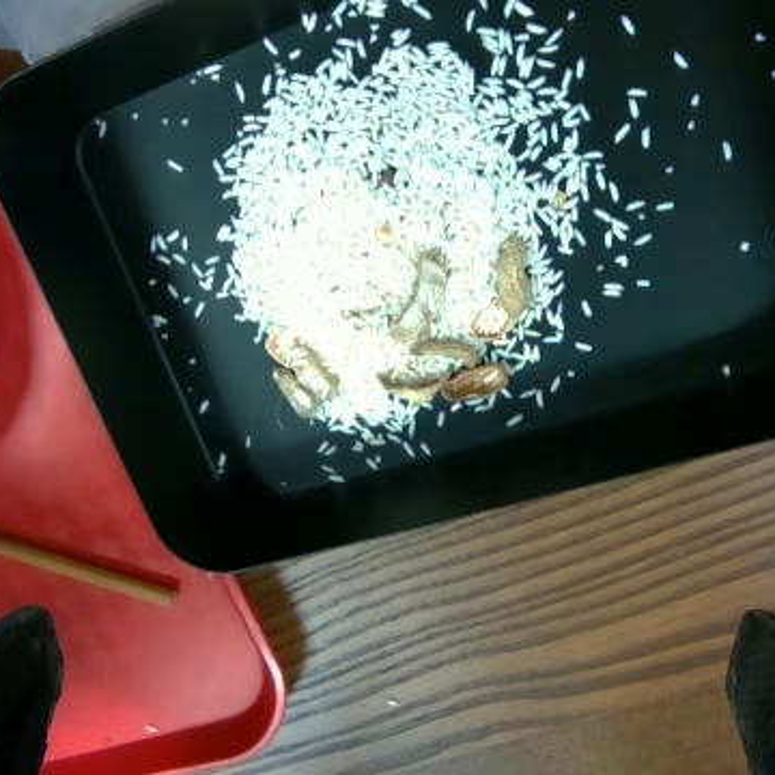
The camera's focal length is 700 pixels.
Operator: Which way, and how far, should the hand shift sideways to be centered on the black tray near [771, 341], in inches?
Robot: Probably 5.2 in right.
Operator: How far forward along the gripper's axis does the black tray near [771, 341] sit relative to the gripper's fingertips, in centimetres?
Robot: The black tray near [771, 341]: 16.0 cm.
